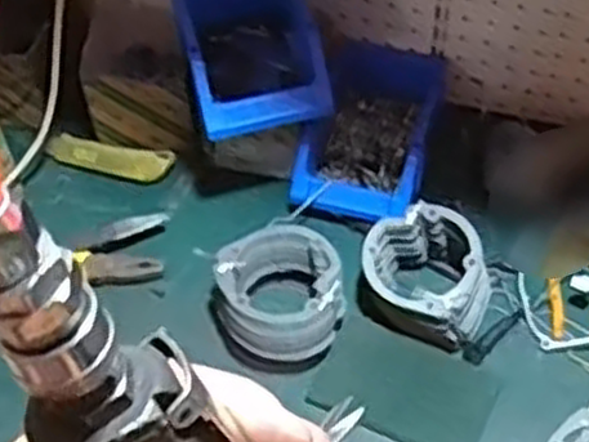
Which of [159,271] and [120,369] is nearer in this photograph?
[120,369]

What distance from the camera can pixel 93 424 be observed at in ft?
0.734

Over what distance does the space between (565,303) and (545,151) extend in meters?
0.153

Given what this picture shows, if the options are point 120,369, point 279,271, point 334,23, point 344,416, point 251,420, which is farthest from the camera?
point 334,23

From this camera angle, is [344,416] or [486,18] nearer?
[344,416]

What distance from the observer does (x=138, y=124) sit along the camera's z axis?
3.199 ft

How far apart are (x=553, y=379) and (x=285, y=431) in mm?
592

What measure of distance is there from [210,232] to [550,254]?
32.7 centimetres

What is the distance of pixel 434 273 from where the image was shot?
0.897 m

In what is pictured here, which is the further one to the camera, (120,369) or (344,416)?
(344,416)

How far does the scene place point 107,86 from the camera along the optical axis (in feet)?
3.173

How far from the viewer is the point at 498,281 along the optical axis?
0.878 m

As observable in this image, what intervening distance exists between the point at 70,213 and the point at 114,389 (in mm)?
764

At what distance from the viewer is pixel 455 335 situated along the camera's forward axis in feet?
2.631

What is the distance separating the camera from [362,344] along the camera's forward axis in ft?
2.753

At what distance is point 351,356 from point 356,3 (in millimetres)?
355

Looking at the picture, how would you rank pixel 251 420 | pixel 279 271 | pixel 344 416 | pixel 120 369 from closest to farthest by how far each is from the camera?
1. pixel 120 369
2. pixel 251 420
3. pixel 344 416
4. pixel 279 271

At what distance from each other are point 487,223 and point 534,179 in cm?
6.1

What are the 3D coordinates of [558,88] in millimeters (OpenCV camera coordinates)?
(262, -132, 944)

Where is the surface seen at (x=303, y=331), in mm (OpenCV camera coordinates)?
(7, 91, 794)

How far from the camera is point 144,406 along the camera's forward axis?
8.93 inches

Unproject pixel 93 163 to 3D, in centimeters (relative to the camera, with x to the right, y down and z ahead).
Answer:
(-20.0, -5.8, 97.6)

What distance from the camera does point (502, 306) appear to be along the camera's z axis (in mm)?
867
